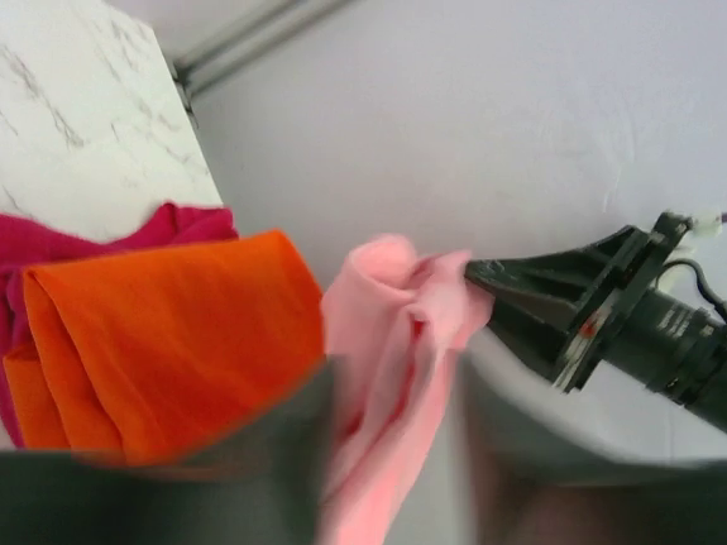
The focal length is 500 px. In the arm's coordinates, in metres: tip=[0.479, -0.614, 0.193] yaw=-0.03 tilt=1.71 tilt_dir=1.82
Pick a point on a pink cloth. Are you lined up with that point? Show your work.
Pink cloth: at (22, 243)
Going straight down, the gripper lands at: (20, 519)
Offset right in the image ~ -0.080 m
Offset up in the image ~ 0.068 m
Image right, in the arm's axes = (cos(yaw), sin(yaw)) = (cos(-0.03), sin(-0.03)) = (1.000, -0.030)
Image up, in the arm's axes = (-sin(yaw), cos(yaw)) = (0.030, 1.000)
Move = offset right * image right + offset up * image up = -0.080 * (1.000, -0.030) + 0.068 * (0.030, 1.000) = (-0.078, 0.070) m
Target = tip + move = (0.479, -0.614) + (-0.078, 0.070) = (0.401, -0.544) m
Distance to move = sqrt((-0.078)**2 + 0.070**2) = 0.105 m
Lined up (within 0.02 m)? 0.105 >= 0.02, so no
